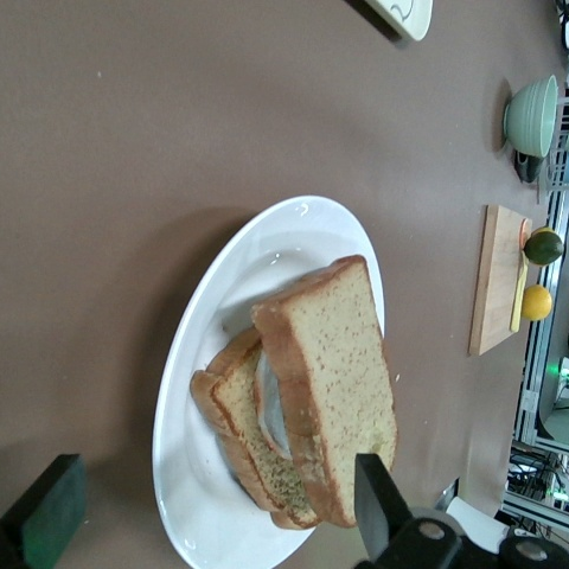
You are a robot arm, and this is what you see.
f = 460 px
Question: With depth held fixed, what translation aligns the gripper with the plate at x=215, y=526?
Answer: 0.3 in to the left and 2.6 in down

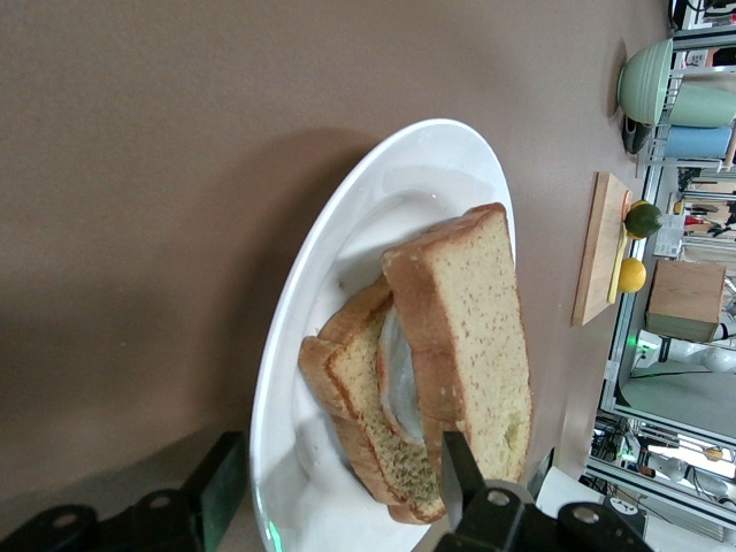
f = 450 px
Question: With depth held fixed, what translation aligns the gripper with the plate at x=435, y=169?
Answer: 1.6 in to the right and 4.3 in up

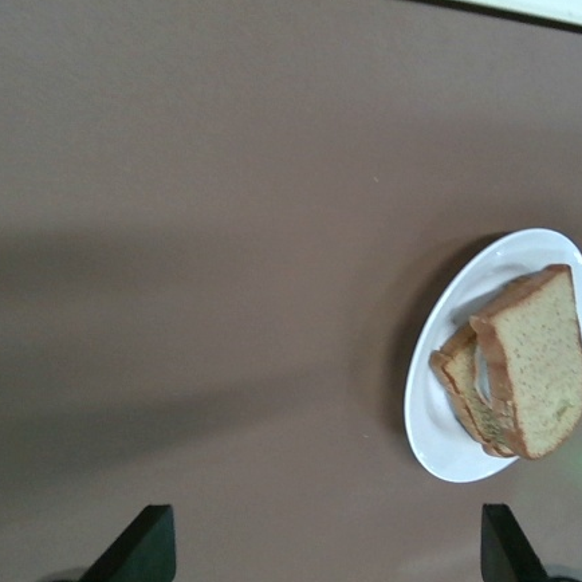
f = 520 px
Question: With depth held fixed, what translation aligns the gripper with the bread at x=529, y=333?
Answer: 5.2 in to the right and 1.3 in up

